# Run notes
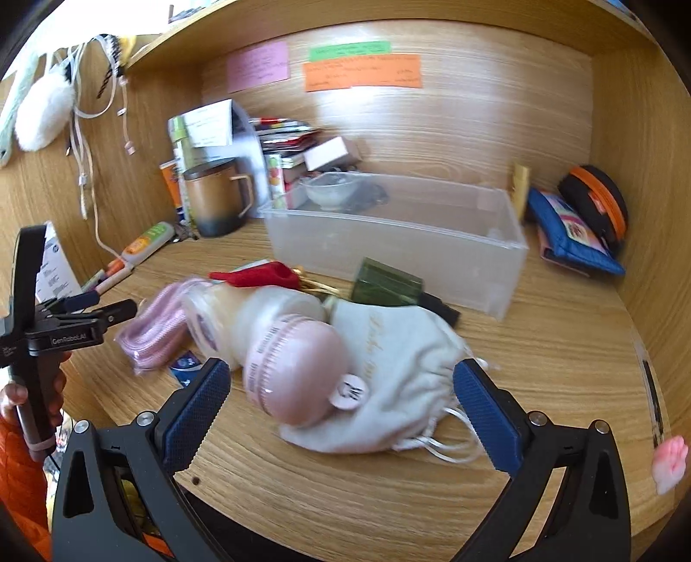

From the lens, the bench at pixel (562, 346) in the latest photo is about 7.0 in away.
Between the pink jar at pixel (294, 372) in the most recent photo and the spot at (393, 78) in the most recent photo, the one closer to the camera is the pink jar at pixel (294, 372) in the most recent photo.
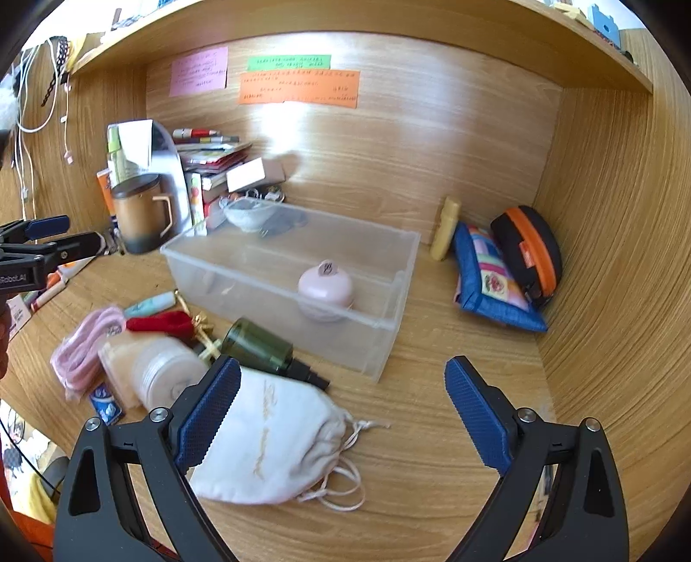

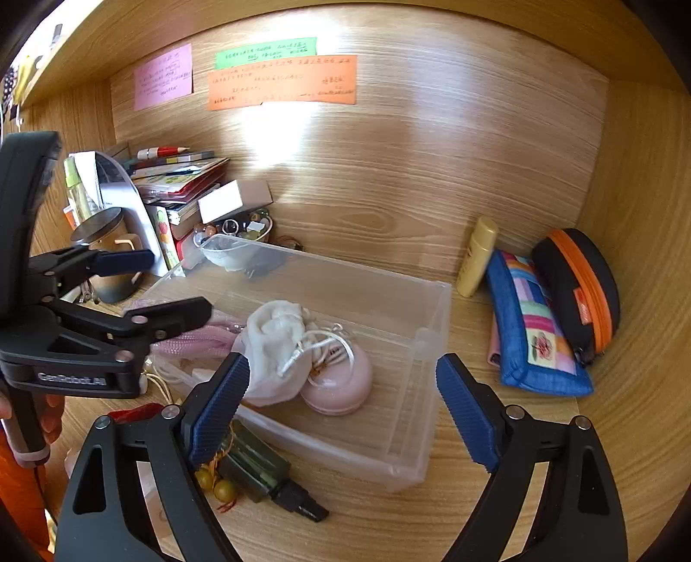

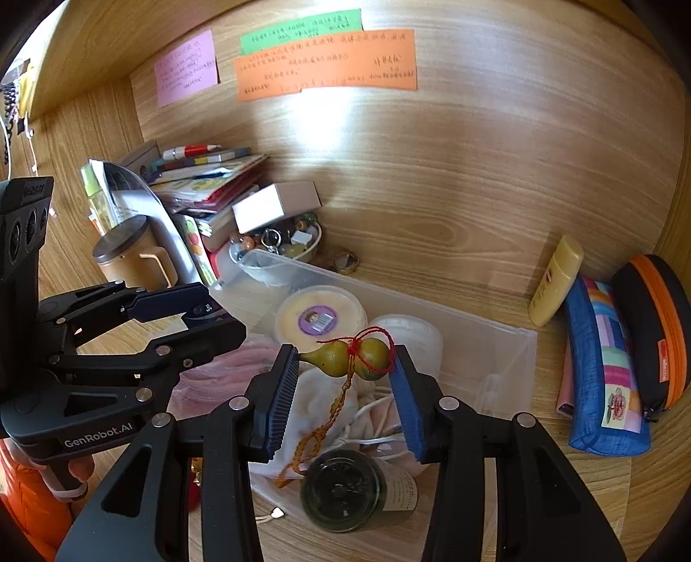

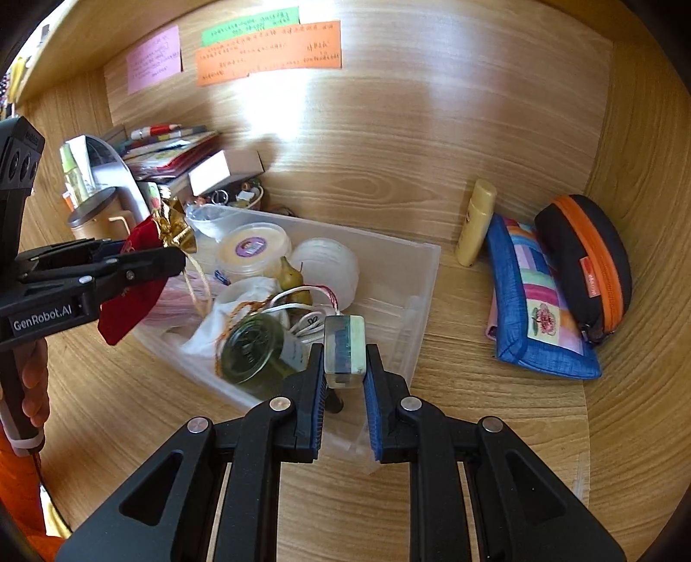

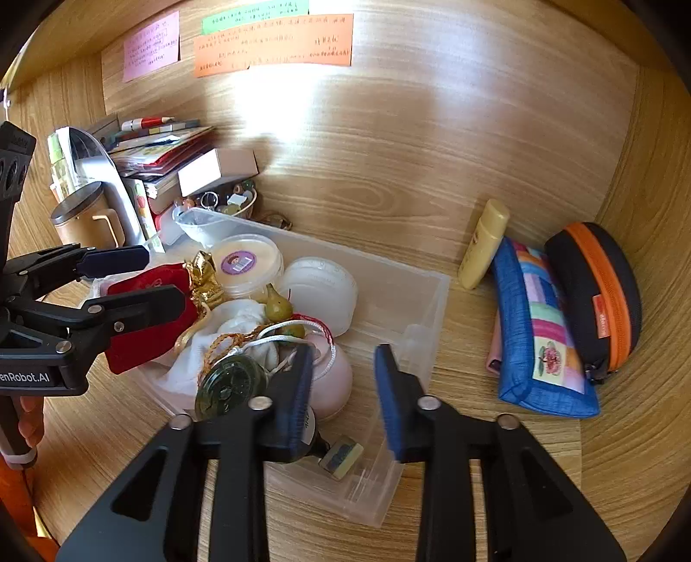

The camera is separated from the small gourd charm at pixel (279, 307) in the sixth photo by 6.2 in.
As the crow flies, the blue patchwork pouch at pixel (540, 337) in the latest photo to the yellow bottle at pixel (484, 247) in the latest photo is 4.4 in.
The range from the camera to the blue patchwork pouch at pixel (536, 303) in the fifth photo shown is 7.0 in.
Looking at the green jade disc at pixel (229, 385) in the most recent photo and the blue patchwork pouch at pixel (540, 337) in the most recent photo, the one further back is the blue patchwork pouch.
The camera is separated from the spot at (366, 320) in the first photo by 6.7 in.
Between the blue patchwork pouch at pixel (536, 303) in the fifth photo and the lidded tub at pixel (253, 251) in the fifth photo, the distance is 9.6 in.
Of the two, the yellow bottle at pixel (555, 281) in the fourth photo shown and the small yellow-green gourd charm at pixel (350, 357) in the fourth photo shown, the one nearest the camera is the small yellow-green gourd charm.
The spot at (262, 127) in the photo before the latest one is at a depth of 11.6 in.
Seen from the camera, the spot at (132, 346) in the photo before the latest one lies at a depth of 8.6 in.
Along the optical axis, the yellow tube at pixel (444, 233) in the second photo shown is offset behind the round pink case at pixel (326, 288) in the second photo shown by 4.3 in.
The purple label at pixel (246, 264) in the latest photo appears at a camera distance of 7.8 in.
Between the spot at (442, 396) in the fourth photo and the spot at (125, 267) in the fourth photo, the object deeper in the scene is the spot at (125, 267) in the fourth photo.
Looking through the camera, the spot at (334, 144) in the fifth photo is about 11.5 in away.
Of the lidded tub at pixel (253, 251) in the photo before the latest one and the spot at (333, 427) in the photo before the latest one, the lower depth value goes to the spot at (333, 427) in the photo before the latest one.
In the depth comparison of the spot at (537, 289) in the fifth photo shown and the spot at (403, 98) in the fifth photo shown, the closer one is the spot at (537, 289) in the fifth photo shown.
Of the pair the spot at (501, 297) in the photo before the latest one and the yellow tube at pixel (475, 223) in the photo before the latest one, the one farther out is the yellow tube at pixel (475, 223) in the photo before the latest one.
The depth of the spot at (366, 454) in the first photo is 5.4 in.
